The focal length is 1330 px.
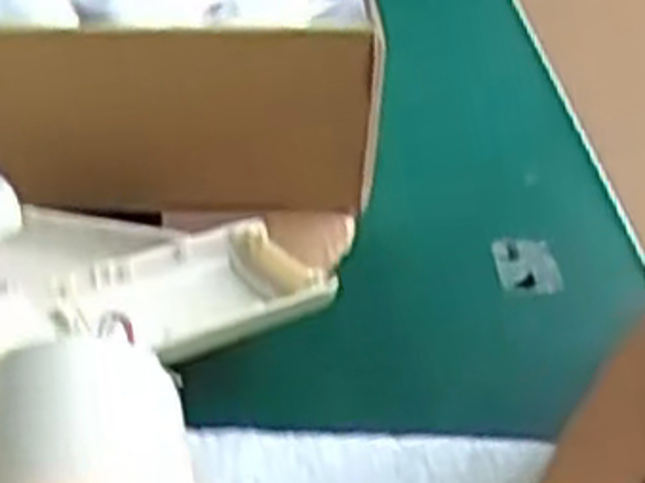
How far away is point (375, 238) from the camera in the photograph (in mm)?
491

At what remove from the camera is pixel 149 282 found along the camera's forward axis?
40.0cm

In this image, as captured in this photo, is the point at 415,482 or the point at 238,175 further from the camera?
the point at 238,175

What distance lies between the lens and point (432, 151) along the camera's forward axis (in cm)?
48.6

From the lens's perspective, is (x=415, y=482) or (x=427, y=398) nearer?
(x=415, y=482)

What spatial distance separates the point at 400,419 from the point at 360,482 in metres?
0.153

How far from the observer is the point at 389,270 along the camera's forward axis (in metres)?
0.496

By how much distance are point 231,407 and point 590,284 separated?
0.140 m

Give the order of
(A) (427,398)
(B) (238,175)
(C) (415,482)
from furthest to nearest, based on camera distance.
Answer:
(A) (427,398) → (B) (238,175) → (C) (415,482)

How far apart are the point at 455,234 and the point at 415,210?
0.061 feet

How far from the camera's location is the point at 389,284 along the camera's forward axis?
0.497 metres

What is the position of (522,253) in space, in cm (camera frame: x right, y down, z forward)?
(6.6, 0.4, 46.5)

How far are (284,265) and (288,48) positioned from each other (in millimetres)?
72

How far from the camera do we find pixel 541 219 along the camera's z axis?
509 mm

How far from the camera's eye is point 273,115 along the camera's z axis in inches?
17.54

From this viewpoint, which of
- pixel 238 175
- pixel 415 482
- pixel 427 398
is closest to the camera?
pixel 415 482

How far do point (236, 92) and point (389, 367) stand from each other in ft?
0.423

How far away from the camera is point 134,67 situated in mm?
426

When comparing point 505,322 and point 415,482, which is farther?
point 505,322

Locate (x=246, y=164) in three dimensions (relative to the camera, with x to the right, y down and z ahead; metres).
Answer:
(-0.026, -0.026, 0.455)

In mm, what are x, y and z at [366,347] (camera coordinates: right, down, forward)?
(15, 39, 503)

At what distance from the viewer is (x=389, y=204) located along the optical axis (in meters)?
0.488
